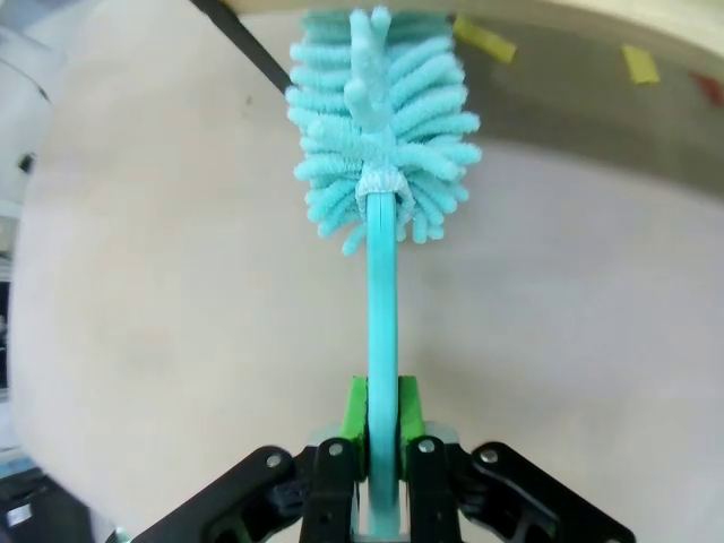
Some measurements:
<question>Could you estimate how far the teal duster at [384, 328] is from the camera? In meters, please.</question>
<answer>I'd estimate 0.120 meters.</answer>
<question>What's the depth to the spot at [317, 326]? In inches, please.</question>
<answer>I'd say 10.9 inches.</answer>
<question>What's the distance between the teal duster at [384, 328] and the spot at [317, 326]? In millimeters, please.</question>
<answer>The distance is about 161 millimeters.</answer>
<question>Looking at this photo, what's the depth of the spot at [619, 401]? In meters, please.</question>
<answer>About 0.205 meters from the camera.</answer>
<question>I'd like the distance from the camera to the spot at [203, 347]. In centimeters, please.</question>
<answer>Roughly 31.3 centimeters from the viewpoint.</answer>
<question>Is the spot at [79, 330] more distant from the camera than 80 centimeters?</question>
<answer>nope</answer>
